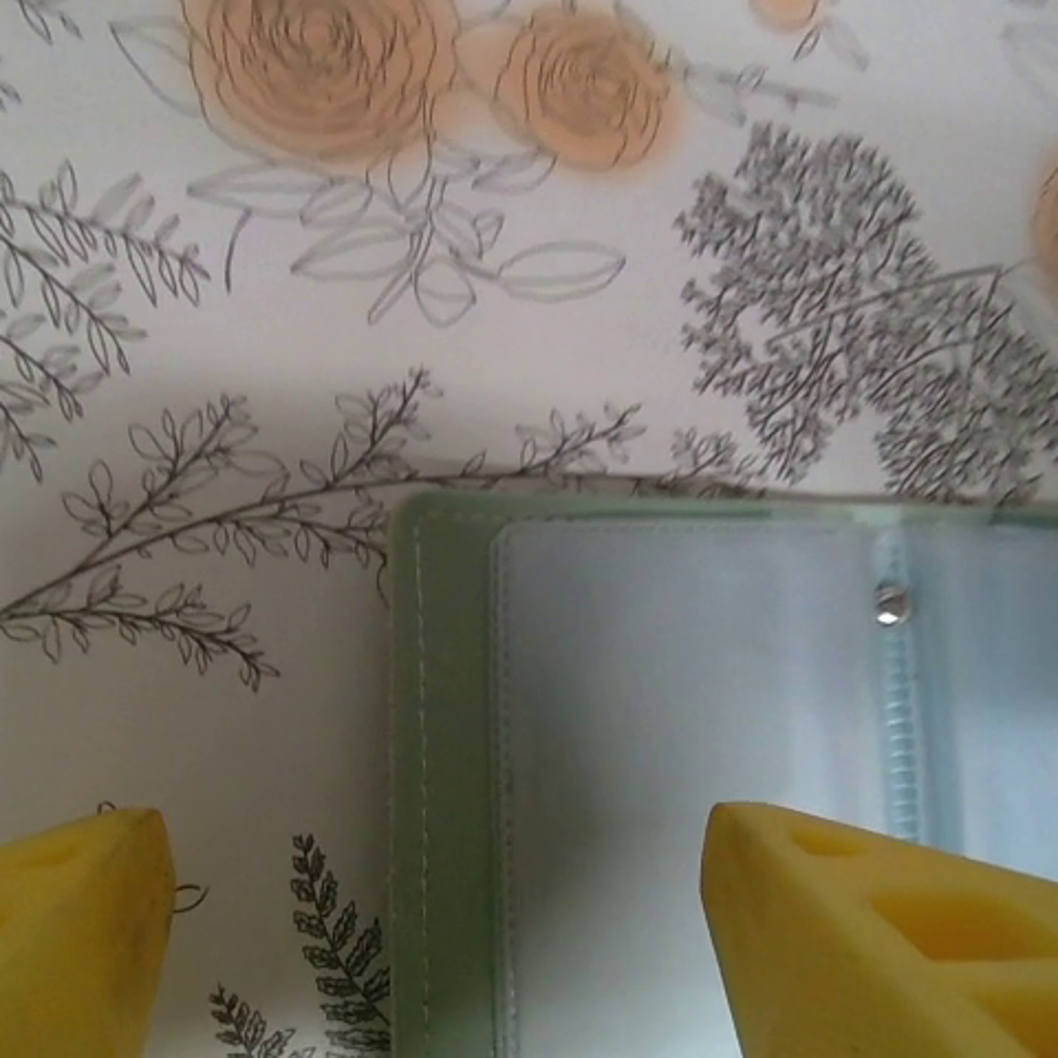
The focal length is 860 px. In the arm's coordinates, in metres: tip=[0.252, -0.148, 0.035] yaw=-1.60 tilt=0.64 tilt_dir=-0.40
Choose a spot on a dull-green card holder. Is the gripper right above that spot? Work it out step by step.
Dull-green card holder: pixel (618, 666)
Going straight down, the gripper lands at: (401, 814)
Gap right in the image ≈ 0.028 m
Gap up in the image ≈ 0.019 m
Image right, in the arm's axes = (cos(yaw), sin(yaw)) = (cos(-1.60), sin(-1.60)) = (-0.029, -1.000)
Image up, in the arm's axes = (-sin(yaw), cos(yaw)) = (1.000, -0.029)
Move = gap right × image right + gap up × image up = 0.028 × (-0.029, -1.000) + 0.019 × (1.000, -0.029) = (0.018, -0.029) m
New position = tip + move = (0.252, -0.148) + (0.018, -0.029) = (0.270, -0.177) m
Distance to move = √(0.018² + (-0.029)²) = 0.034 m
Lined up (within 0.02 m)? 0.034 ≥ 0.02, so no
